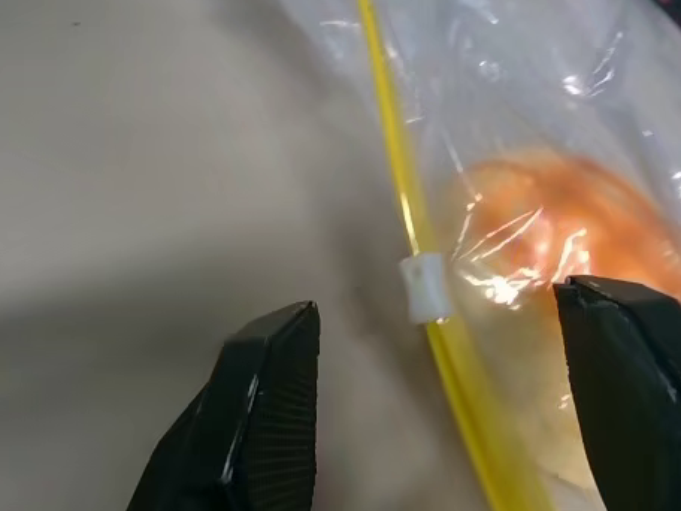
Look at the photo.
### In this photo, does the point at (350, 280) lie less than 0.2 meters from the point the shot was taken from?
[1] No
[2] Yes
[2] Yes

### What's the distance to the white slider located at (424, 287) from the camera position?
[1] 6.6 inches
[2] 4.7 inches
[2] 4.7 inches

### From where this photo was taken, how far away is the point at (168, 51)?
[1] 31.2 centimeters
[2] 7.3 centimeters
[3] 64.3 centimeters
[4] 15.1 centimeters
[4] 15.1 centimeters

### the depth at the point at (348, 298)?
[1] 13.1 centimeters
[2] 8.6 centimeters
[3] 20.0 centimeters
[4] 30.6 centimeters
[1] 13.1 centimeters

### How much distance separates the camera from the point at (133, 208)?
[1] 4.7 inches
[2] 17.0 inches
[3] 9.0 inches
[1] 4.7 inches

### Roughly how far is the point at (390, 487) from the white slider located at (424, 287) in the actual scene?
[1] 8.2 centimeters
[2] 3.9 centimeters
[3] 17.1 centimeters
[2] 3.9 centimeters

